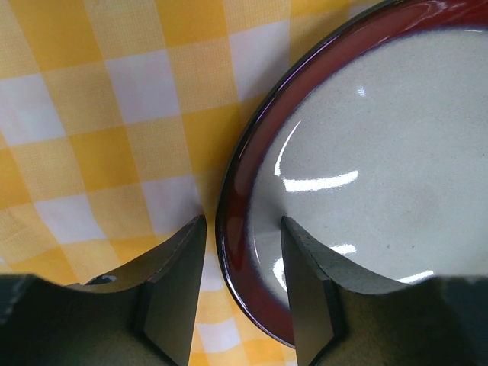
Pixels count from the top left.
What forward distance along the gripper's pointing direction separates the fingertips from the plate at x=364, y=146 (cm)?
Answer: 1.9 cm.
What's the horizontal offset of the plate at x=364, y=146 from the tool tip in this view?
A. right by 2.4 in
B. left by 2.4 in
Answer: A. right by 2.4 in
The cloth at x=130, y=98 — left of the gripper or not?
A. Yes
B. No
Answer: A. Yes
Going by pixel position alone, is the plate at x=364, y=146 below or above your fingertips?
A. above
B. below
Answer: A. above
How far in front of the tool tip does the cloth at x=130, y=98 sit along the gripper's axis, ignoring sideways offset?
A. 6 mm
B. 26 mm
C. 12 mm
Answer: B. 26 mm
